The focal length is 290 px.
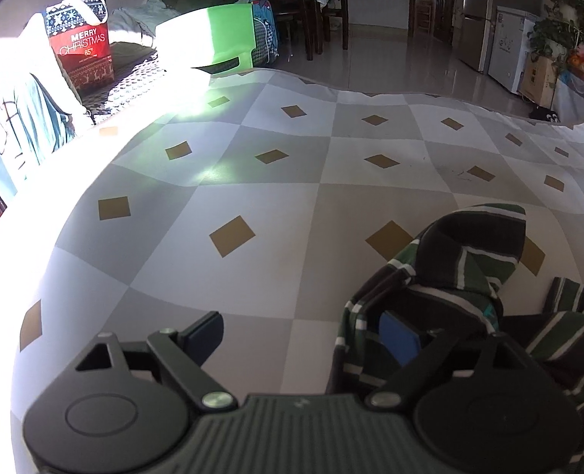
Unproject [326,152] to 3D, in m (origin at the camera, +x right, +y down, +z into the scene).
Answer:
(0.054, -0.134, 0.437)

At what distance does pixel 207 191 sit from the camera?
37.3 cm

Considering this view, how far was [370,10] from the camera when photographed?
9.866 feet

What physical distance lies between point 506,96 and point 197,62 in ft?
7.00

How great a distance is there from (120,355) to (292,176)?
0.33 meters

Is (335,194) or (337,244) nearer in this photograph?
(337,244)

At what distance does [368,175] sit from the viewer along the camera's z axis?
0.36m

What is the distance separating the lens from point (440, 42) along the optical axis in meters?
2.91

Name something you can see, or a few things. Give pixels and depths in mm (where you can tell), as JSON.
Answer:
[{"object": "green stool", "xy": [227, 36], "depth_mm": 616}, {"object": "fridge", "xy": [513, 43]}, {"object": "checked tablecloth", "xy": [256, 185], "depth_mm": 367}]

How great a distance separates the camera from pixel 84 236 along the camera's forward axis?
266mm

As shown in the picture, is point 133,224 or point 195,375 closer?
point 195,375

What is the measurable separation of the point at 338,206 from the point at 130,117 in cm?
50.8

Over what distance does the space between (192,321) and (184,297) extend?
2.8cm

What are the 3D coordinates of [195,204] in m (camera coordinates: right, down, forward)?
(-0.125, -0.043, 0.353)

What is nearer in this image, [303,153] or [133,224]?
[133,224]

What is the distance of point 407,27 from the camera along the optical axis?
124.21 inches

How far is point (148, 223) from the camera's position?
1.046 ft

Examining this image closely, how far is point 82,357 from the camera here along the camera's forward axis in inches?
2.74
